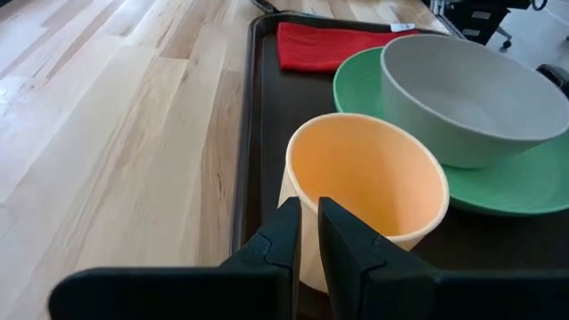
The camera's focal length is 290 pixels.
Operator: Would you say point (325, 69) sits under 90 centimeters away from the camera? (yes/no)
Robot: Yes
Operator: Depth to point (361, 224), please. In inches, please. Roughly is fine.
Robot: 3 inches
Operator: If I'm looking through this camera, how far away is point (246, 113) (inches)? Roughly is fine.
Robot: 12 inches
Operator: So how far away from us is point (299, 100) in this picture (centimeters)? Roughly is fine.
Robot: 34 centimeters
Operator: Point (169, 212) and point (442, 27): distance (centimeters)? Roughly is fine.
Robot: 61 centimeters
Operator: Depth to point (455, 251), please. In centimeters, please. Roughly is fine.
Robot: 23 centimeters
